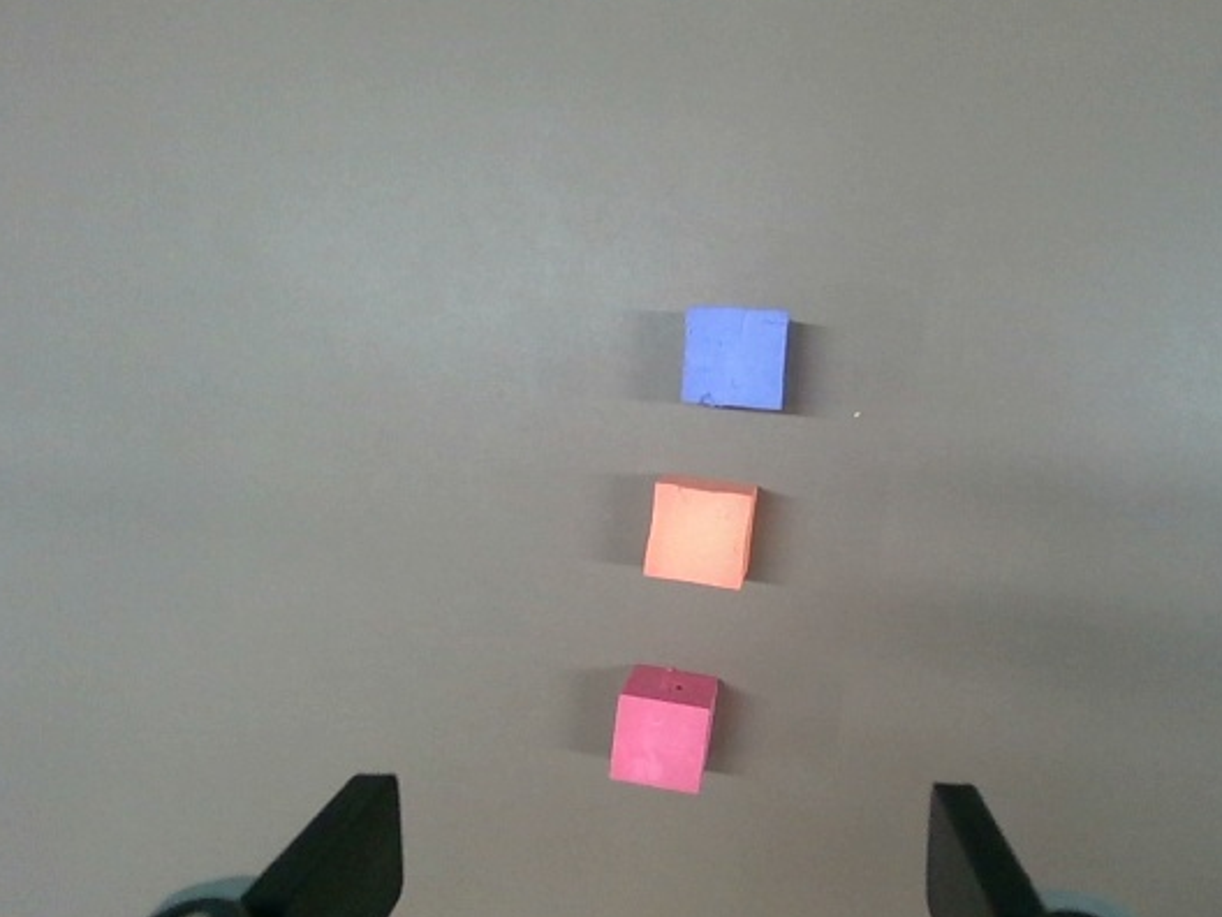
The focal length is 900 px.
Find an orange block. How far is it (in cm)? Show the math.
Location: (702, 517)
Endpoints: (694, 581), (708, 480)
Span in pixels = sqrt((708 - 694)**2 + (581 - 480)**2) = 102 px
Real span ~ 6.4 cm
Depth = focal length * real span / span in pixels = 900 * 6.4 / 102 = 56.5 cm
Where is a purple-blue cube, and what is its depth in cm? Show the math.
Location: (732, 346)
Endpoints: (731, 406), (738, 309)
Span in pixels = sqrt((738 - 731)**2 + (406 - 309)**2) = 97 px
Real span ~ 5.9 cm
Depth = focal length * real span / span in pixels = 900 * 5.9 / 97 = 54.7 cm
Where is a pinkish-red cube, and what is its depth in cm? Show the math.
Location: (665, 705)
Endpoints: (653, 787), (672, 670)
Span in pixels = sqrt((672 - 653)**2 + (787 - 670)**2) = 119 px
Real span ~ 7.7 cm
Depth = focal length * real span / span in pixels = 900 * 7.7 / 119 = 58.2 cm
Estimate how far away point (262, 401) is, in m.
0.633
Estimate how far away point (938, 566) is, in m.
0.611
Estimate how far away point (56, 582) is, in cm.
66.3
